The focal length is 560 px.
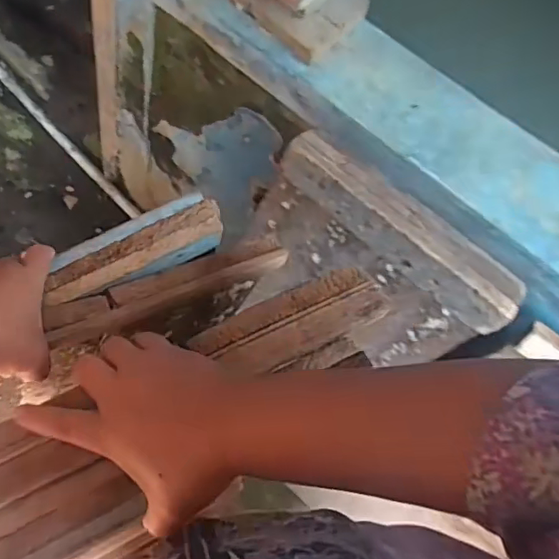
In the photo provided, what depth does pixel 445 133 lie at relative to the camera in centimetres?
68.2

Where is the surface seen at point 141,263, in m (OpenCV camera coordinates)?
(-0.112, -0.014, 0.427)

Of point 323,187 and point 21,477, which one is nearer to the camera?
point 21,477

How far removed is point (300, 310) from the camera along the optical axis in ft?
1.361

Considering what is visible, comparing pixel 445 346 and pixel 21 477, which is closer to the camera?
pixel 21 477

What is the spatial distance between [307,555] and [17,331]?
21.7 centimetres

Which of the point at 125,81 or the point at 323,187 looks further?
the point at 125,81

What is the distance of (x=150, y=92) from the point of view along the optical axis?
94.7cm

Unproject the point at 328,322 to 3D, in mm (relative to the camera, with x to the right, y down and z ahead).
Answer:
(27, 27, 412)

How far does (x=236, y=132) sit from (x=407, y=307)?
37.2 centimetres

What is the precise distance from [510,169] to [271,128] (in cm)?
30.5

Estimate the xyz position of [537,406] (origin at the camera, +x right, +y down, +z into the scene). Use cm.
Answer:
(10.4, 5.2, 28.6)

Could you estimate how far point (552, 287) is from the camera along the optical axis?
2.321 feet

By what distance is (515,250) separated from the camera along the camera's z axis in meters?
0.694

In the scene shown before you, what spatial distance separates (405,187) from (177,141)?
0.504m

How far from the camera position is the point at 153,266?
43.5 cm

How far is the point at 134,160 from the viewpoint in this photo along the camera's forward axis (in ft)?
3.950

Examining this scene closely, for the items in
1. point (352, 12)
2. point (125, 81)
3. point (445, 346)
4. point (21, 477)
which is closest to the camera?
point (21, 477)

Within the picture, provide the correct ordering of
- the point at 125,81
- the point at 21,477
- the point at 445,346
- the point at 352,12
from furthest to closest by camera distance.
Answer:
1. the point at 125,81
2. the point at 445,346
3. the point at 352,12
4. the point at 21,477

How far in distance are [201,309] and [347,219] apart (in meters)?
0.263

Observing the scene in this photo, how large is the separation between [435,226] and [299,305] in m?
0.334

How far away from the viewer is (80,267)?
41.5cm

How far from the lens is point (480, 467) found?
11.31 inches
